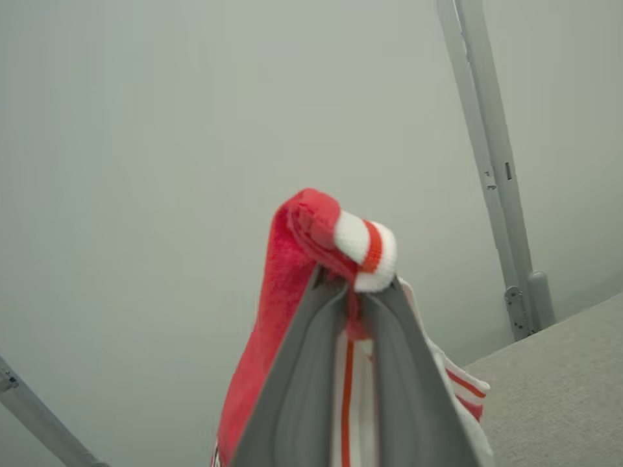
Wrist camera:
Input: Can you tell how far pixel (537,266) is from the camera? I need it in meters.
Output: 0.63 meters
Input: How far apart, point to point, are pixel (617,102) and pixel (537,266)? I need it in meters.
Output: 0.35 meters
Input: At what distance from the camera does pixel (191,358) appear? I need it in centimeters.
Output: 66 centimeters
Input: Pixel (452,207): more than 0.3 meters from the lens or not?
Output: yep
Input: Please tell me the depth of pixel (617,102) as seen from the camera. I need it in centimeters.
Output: 53 centimeters
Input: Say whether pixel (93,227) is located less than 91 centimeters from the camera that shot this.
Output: yep
